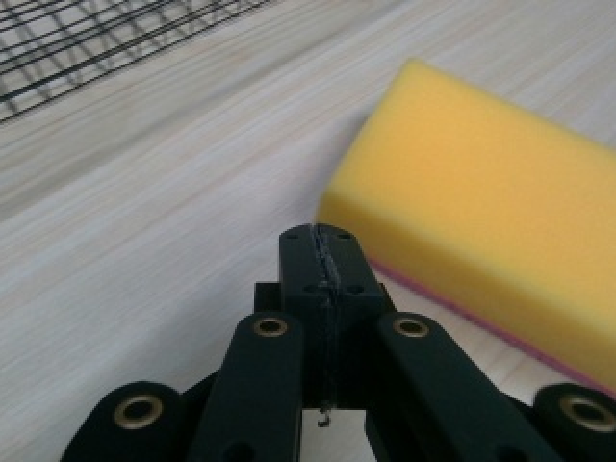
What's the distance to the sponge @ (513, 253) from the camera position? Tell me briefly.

Estimated at 0.126 m.

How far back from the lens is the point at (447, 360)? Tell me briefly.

Roughly 0.064 m.

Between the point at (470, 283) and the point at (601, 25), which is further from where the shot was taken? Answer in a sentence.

The point at (601, 25) is farther.

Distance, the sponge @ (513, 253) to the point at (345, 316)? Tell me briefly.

Best guess: 0.071 m.

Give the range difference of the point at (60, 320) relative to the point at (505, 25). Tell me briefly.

About -0.105 m.

